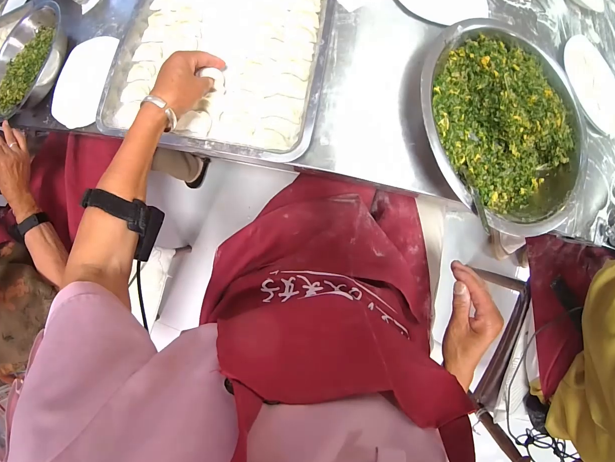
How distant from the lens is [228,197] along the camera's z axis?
100.0cm

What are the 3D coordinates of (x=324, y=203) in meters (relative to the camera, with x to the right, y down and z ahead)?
(0.026, -0.041, 0.465)

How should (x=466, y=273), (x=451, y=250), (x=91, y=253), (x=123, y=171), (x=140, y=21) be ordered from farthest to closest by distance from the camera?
1. (x=451, y=250)
2. (x=140, y=21)
3. (x=466, y=273)
4. (x=123, y=171)
5. (x=91, y=253)

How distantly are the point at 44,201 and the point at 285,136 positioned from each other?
1.716 feet

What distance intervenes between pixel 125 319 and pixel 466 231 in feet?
3.488

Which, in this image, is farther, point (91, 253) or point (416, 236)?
point (416, 236)

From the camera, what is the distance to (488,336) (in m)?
0.289

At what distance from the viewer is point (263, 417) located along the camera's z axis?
16.6cm

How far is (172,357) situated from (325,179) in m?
0.384

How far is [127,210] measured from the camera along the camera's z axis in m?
0.273

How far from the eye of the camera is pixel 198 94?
13.09 inches

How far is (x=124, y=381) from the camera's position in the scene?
0.148 meters

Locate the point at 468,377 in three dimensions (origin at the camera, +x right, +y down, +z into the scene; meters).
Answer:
(0.199, 0.177, 0.307)

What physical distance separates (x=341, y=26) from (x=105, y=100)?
38.6cm

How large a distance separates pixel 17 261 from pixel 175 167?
53.7cm

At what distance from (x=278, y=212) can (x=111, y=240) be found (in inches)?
10.13

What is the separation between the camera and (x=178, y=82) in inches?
11.66

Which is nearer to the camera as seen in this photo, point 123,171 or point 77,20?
point 123,171

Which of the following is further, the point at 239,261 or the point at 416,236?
the point at 416,236

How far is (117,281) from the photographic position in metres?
0.265

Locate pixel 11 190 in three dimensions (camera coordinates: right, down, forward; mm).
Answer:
(-497, -59, 340)

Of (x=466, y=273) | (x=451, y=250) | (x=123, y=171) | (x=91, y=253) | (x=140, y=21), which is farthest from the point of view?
(x=451, y=250)

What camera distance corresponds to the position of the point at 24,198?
362 millimetres
